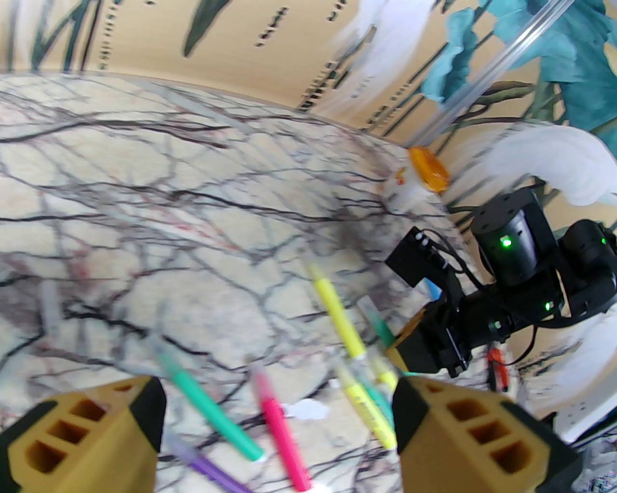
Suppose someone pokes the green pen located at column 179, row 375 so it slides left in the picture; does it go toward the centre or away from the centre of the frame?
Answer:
away from the centre
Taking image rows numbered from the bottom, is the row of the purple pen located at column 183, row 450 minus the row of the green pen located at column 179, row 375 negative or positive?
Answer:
negative
